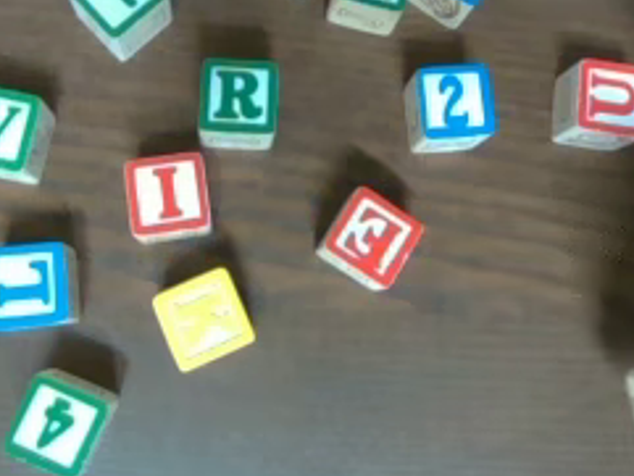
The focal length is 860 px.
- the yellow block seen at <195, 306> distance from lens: 0.317 m.
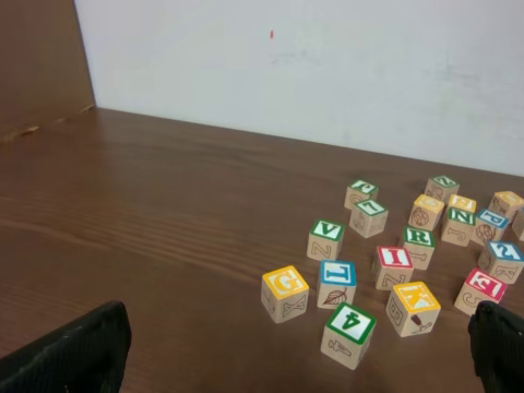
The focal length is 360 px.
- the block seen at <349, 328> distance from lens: 0.259 m.
